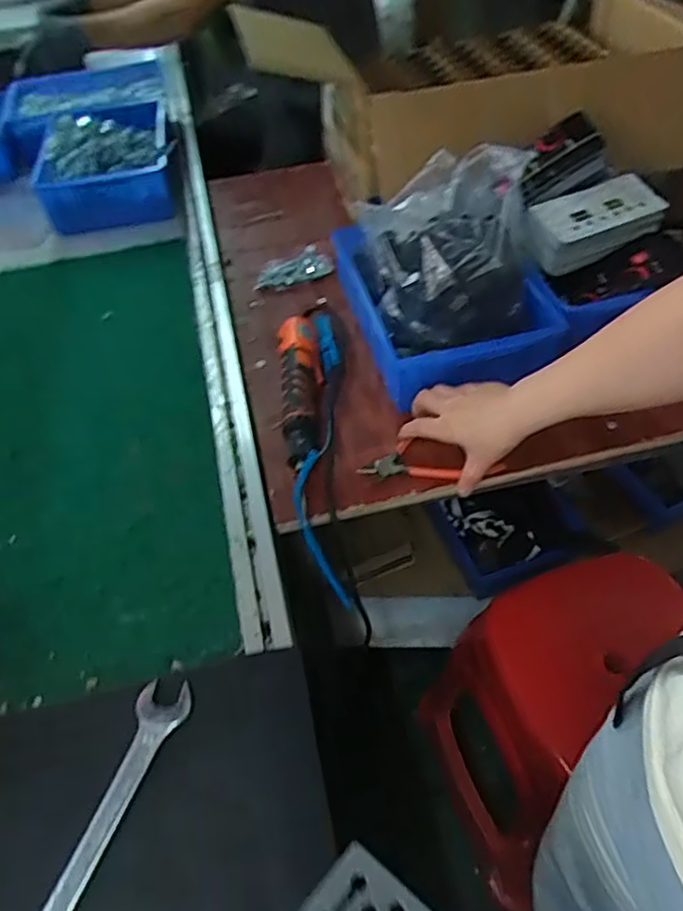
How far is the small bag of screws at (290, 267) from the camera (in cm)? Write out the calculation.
Edge pixels: (255, 288), (331, 256)
Actual span across the line of sight ≈ 12.4 cm
Span in the image = √((331 - 255)² + (288 - 256)²) = 82 px
Focal length ≈ 630 px
Distance from the camera = focal length × actual span / span in the image = 630 × 12.4 / 82 = 95.3 cm
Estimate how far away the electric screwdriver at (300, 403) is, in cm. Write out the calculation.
Edge pixels: (292, 316), (297, 469)
Actual span across the line of sight ≈ 18.1 cm
Span in the image = √((297 - 292)² + (469 - 316)²) = 153 px
Distance from the camera = focal length × actual span / span in the image = 630 × 18.1 / 153 = 74.5 cm
